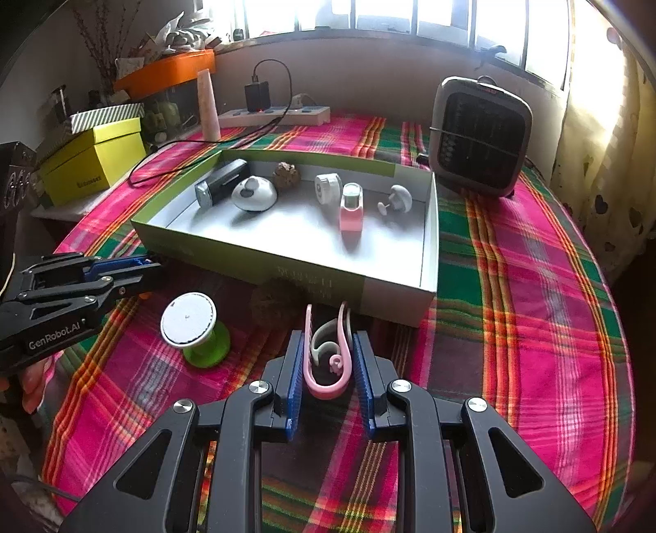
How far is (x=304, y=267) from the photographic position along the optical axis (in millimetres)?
134

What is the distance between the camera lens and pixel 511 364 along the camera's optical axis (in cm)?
12.3

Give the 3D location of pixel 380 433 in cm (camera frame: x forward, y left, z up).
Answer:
(6.4, -1.6, -4.8)

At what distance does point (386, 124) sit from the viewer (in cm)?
43.3

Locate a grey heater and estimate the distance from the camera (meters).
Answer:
[480, 135], 0.204 meters

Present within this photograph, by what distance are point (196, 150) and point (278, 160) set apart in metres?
0.23

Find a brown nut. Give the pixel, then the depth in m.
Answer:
(275, 306), 0.135 m

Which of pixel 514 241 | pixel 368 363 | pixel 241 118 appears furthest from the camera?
pixel 241 118

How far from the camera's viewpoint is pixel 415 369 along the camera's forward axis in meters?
0.13

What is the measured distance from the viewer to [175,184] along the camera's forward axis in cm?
20.8

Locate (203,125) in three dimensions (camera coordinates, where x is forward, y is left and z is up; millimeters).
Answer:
(363, 226, 273)

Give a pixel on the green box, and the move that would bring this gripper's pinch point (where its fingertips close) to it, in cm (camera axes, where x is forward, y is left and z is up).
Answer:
(254,263), offset (1.7, 4.4, 4.3)

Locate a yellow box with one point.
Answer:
[94,160]

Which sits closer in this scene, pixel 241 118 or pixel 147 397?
pixel 147 397

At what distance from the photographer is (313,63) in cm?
44.3

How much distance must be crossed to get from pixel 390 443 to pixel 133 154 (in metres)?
0.62

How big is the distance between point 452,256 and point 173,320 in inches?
7.82

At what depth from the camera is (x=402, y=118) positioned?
1.566ft

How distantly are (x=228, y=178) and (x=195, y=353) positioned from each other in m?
0.18

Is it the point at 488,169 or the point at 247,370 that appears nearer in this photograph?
the point at 247,370

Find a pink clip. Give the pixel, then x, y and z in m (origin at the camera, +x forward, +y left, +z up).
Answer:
[351,209], at (0.194, -0.020, 0.051)

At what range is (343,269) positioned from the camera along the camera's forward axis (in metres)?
0.13
